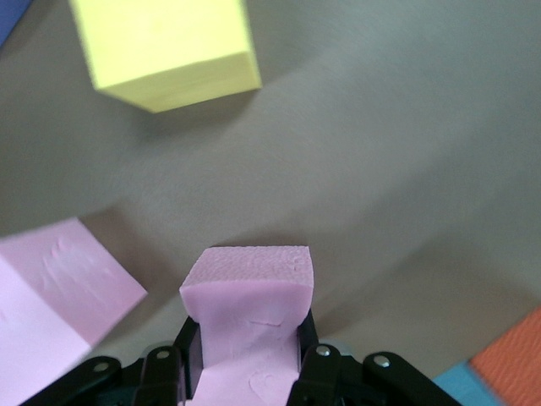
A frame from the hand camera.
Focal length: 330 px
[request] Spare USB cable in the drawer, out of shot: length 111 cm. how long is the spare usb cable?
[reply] The spare USB cable is 111 cm long.
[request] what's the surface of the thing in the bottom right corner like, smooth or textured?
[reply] The orange block there has a rough, ridged texture.
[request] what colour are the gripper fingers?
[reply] The gripper fingers are black.
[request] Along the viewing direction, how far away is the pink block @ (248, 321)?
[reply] 13.2 cm.
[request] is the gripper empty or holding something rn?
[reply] It's holding a block between its fingers.
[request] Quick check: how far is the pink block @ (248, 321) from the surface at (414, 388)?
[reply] About 6.4 cm.
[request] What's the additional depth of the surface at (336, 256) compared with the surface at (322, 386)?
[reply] It's 10.2 cm farther away.
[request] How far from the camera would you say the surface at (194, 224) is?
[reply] The camera is 19.4 cm from the surface at (194, 224).
